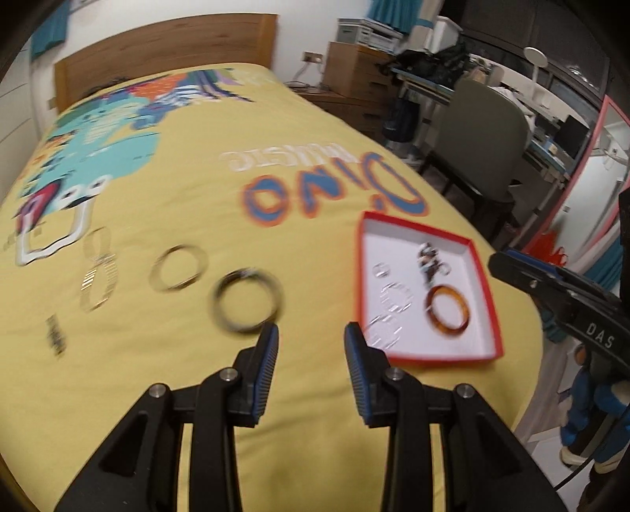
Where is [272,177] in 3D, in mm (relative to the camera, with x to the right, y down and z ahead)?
(-69, -154, 403)

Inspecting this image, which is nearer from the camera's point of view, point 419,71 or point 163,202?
point 163,202

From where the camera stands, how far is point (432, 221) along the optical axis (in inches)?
16.14

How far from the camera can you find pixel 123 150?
1.425ft

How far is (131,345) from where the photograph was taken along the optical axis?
0.198m

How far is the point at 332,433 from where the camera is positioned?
0.617 ft

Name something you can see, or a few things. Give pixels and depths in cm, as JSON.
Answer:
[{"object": "red box", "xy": [486, 283], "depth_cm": 29.2}, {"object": "yellow bedspread", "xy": [197, 189], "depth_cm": 35.9}]

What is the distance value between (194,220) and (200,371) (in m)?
0.210

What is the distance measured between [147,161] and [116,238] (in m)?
0.239

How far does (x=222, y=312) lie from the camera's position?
0.801 feet

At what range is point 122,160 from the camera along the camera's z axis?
400mm

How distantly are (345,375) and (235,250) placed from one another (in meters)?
0.199

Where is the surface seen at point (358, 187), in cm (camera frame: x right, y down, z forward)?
(8.3, -14.0, 41.5)

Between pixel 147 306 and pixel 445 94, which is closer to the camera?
pixel 147 306

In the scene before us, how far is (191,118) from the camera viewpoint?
58.3 cm

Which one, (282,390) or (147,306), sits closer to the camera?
(282,390)

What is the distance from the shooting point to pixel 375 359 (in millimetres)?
87

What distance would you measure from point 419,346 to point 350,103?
5.604ft
